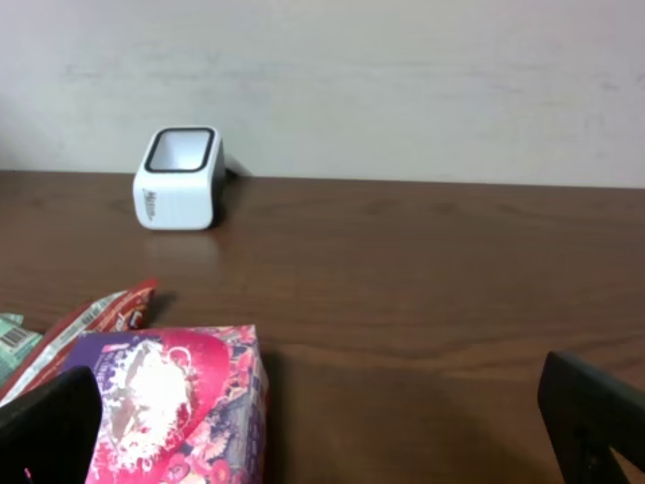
Q1. Which has the lower depth value, point (x=6, y=378) or point (x=249, y=85)?
A1. That's point (x=6, y=378).

Q2. does the camera sit more than 20in from point (x=24, y=358)
Answer yes or no.
A2. No.

Q3. how far away is point (x=122, y=36) from the camera in this shot
A3. That's 21in.

Q4. From where this photo was taken, how far away is point (x=403, y=429)?
A4. It's roughly 11in from the lens.

